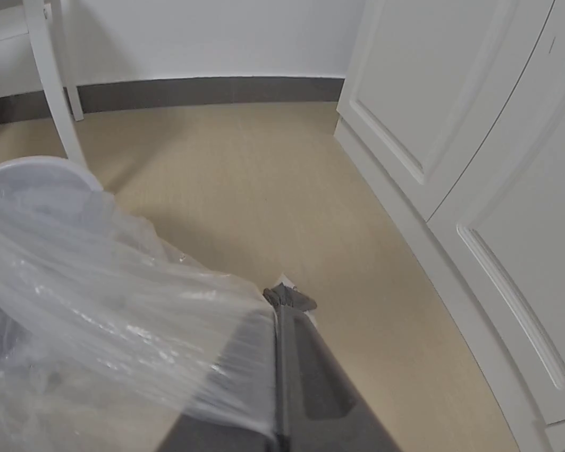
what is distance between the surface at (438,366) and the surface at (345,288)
20.8 centimeters
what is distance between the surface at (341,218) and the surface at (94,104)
75.3 centimeters
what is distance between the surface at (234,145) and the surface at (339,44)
48.4 centimeters
